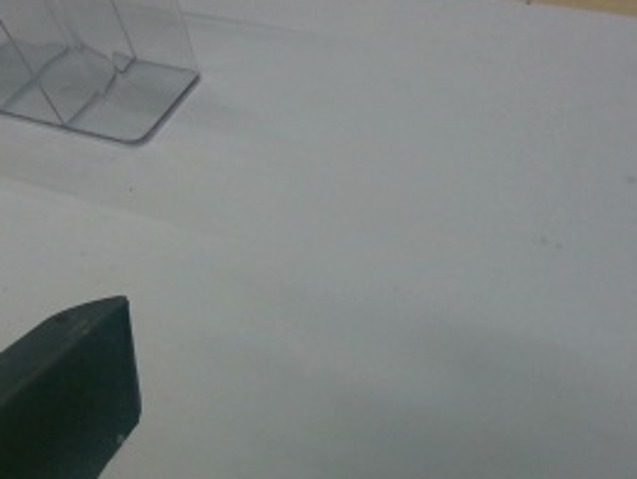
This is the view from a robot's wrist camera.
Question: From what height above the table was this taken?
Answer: 16.3 cm

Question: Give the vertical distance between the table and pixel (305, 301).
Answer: 0.0 cm

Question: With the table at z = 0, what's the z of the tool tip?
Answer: 6.5 cm

